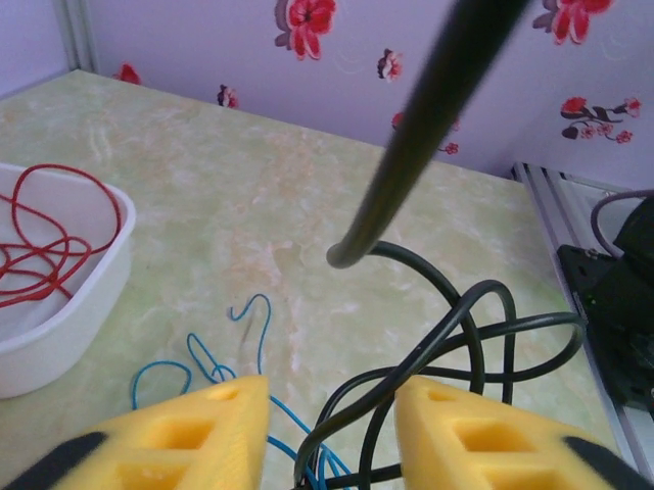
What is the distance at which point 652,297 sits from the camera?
1.090 feet

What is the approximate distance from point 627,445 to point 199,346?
0.33 meters

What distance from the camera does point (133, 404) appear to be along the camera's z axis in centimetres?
25.5

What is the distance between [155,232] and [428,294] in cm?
26.4

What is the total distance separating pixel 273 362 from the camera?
29.6 cm

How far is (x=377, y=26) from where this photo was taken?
56.1cm

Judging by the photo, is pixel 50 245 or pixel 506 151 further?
pixel 506 151

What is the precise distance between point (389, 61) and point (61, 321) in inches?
21.07

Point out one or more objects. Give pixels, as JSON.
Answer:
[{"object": "black cable", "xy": [421, 117]}, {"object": "red cable", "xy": [61, 245]}, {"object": "light blue cable", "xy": [264, 327]}]

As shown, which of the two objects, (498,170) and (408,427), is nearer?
(408,427)

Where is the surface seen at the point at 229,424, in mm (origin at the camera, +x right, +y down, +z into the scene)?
(-16, 30, 67)

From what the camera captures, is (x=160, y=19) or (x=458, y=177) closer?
(x=458, y=177)

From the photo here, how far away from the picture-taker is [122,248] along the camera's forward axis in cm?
27.7

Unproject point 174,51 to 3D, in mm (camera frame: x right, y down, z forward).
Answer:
(-245, -309, 637)

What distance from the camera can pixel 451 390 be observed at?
0.08m

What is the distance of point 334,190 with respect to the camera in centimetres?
48.4

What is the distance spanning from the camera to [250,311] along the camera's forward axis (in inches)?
12.88

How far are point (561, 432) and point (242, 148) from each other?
19.87 inches
